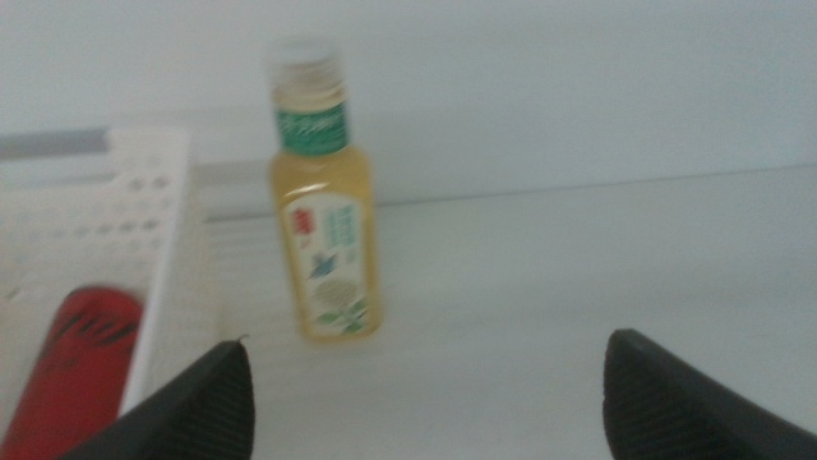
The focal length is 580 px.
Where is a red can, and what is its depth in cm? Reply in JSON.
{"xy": [77, 371], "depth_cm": 30.7}
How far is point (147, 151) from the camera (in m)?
0.358
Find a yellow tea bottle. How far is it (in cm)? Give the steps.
Location: (323, 219)
Edges: (274, 199), (372, 183)
Size in pixels = √((372 - 274)² + (199 - 183)²) = 99 px
True size ≈ 5.6 cm
Depth = focal length · true size / size in pixels = 580 · 5.6 / 99 = 32.8 cm
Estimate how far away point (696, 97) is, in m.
0.526
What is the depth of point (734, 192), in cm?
55.3
